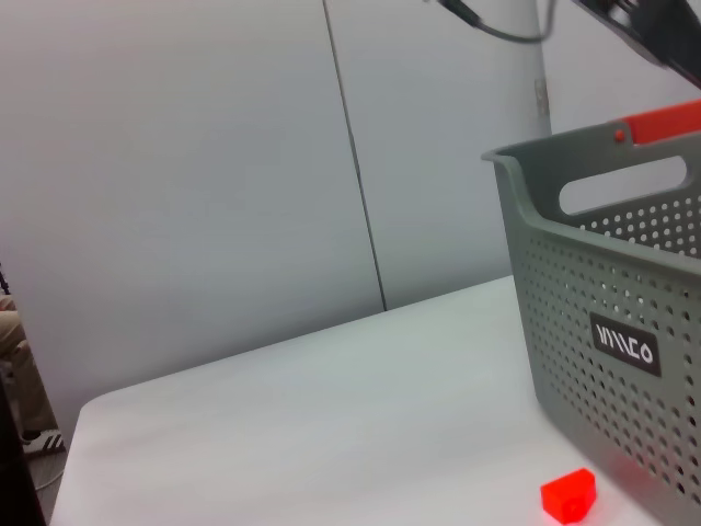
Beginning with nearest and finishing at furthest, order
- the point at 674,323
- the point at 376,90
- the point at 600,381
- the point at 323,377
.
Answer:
1. the point at 674,323
2. the point at 600,381
3. the point at 323,377
4. the point at 376,90

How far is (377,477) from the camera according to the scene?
0.462m

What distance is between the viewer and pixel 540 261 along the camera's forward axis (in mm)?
413

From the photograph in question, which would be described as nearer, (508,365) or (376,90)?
(508,365)

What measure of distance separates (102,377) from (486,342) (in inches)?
17.12

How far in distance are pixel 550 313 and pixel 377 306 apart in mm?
414

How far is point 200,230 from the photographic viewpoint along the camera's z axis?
75.2 cm

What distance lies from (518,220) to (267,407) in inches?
11.86

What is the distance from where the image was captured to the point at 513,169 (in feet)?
1.370

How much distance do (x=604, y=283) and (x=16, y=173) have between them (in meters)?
0.605

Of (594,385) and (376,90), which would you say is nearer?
(594,385)

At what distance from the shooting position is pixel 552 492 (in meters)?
0.387

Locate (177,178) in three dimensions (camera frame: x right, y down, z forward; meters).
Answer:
(-0.197, -0.097, 0.734)

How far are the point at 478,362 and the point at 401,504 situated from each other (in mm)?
210

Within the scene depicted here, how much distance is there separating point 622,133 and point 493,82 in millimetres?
310

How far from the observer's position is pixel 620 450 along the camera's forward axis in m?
0.380

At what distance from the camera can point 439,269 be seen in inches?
32.90

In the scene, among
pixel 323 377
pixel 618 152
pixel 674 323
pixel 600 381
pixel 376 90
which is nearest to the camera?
pixel 674 323

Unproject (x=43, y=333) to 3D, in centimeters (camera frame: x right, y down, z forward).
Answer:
(-34.5, 7.4, 73.7)

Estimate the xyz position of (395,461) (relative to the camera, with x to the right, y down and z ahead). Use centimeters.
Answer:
(2.8, 14.0, 47.5)

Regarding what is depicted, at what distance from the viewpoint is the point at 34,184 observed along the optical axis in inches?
27.65

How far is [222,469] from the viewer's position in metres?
0.515
